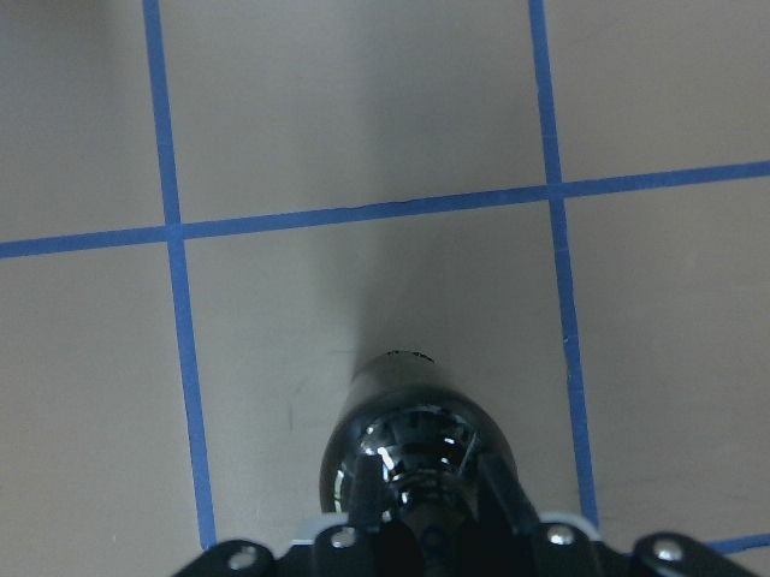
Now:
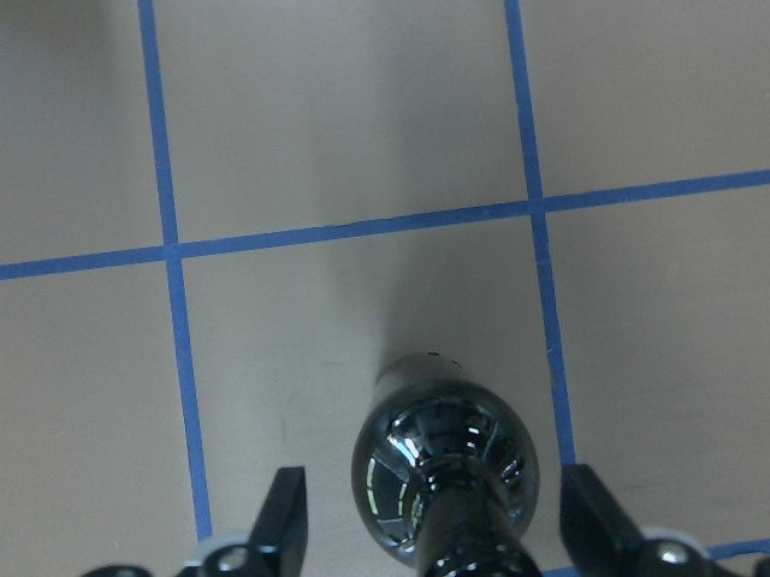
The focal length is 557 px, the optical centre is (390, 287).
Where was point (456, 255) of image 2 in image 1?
[471, 241]
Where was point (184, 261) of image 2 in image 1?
[187, 242]
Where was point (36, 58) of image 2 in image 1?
[30, 24]
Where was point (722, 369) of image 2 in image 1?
[740, 361]
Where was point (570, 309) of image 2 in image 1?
[588, 298]
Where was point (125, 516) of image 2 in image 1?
[124, 508]
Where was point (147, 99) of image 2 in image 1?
[148, 70]
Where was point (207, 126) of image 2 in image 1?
[212, 101]
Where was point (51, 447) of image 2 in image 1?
[45, 436]
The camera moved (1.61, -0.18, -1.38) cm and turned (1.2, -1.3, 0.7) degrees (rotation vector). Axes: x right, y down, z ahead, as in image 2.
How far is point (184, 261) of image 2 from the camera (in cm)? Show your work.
Same point in image 1: (187, 242)
Lens distortion: small
Without the rotation = (187, 242) rotated by (-1.2, 1.3, -0.7) degrees = (201, 256)
Disparity in x = 201 - 184 = 17 px
Pixels from centre = 201 - 390 = -189 px
Depth = (focal length * move right - pixels from centre * move ahead) / disparity = (557 * 1.61 - (-189) * (-1.38)) / 17 = (896.77 - 260.82) / 17 = 635.95 / 17 = 37.4 cm
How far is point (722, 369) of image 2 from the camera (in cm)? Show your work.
Same point in image 1: (740, 361)
Lens distortion: small
Without the rotation = (740, 361) rotated by (-1.2, 1.3, -0.7) degrees = (760, 370)
Disparity in x = 760 - 722 = 38 px
Pixels from centre = 760 - 390 = 370 px
Depth = (focal length * move right - pixels from centre * move ahead) / disparity = (557 * 1.61 - 370 * (-1.38)) / 38 = (896.77 - (-510.6)) / 38 = 1407.37 / 38 = 37.0 cm
